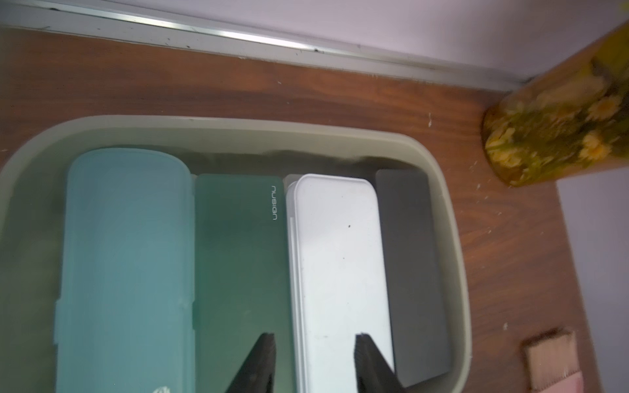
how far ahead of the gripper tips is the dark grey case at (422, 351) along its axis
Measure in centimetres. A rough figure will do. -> 7
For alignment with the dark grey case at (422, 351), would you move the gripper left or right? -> right
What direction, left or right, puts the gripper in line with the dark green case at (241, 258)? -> left
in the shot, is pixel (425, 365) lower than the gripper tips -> yes
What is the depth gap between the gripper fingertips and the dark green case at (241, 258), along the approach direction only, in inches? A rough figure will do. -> 3
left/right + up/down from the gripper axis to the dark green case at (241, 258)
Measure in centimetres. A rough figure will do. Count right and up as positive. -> (-6, -2)
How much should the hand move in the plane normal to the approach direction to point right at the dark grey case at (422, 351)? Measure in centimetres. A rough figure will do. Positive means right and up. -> (11, -13)
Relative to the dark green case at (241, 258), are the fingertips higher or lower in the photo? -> lower
